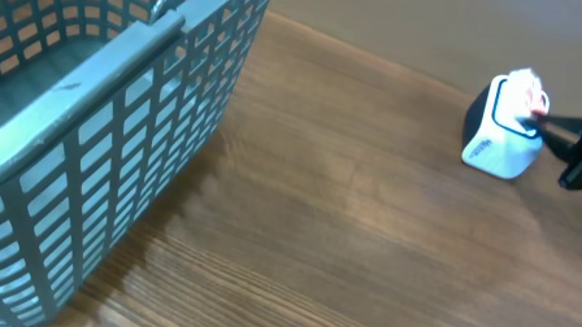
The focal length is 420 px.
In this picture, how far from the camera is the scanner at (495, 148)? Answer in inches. 22.8
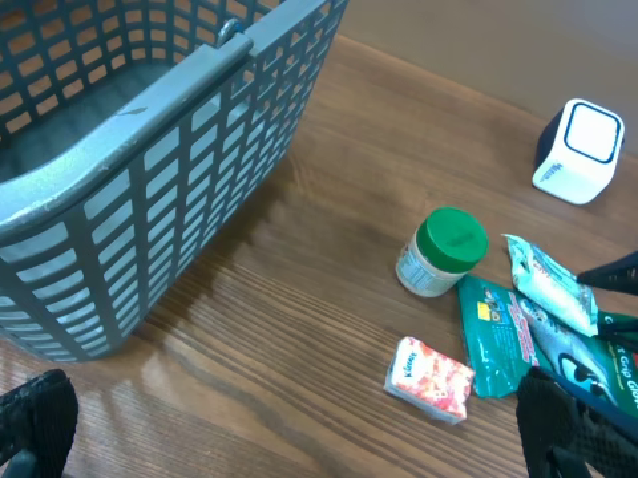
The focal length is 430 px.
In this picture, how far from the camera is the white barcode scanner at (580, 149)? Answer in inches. 22.8
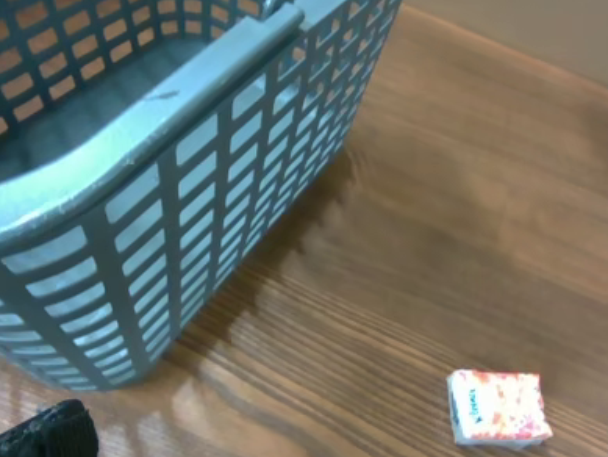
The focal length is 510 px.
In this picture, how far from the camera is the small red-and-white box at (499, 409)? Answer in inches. 15.3
